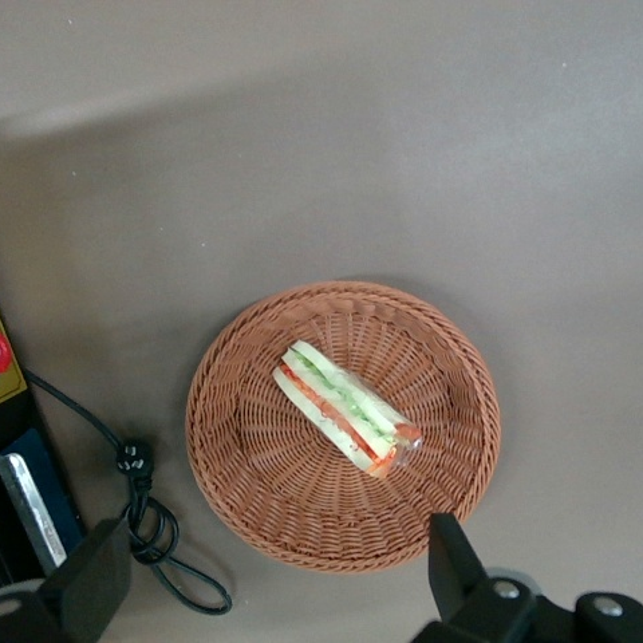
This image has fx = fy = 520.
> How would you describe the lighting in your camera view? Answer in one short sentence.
The lighting is soft and somewhat dim, with shadows on the grey surface.
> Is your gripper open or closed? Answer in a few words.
It is open.
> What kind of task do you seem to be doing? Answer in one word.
Pick-and-place
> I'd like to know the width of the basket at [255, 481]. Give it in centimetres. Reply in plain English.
I'd estimate 29.2 cm.
